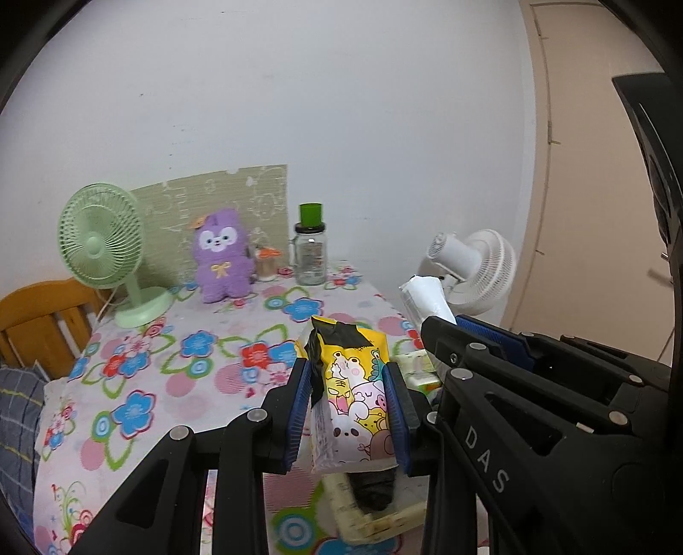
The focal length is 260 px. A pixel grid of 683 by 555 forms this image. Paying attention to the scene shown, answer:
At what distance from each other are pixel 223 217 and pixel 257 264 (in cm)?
14.7

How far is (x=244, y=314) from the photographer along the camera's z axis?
50.8 cm

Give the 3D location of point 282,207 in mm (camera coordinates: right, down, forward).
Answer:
(-163, -239, 651)

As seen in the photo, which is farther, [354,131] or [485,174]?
[485,174]

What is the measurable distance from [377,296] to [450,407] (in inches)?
20.56

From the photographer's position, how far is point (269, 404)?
0.269 feet

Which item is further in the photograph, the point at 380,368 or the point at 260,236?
the point at 260,236

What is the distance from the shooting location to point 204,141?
491 mm

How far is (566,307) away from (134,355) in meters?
1.412

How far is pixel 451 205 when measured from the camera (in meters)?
0.832

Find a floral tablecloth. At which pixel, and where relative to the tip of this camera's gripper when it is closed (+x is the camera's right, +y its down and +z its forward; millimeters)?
(140, 384), offset (-334, 105, 187)

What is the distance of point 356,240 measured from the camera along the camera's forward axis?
0.772m

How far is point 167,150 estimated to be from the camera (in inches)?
18.16

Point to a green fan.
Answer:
(102, 252)

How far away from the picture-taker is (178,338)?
0.430 metres

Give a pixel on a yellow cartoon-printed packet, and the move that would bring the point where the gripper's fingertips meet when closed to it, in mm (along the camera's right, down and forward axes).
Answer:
[353,384], offset (4, 1, -26)

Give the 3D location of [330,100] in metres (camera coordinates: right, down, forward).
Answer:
(-0.037, -0.519, 0.546)

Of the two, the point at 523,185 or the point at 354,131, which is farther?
the point at 523,185

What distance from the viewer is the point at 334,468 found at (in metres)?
0.084

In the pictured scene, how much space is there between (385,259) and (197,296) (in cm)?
57.5
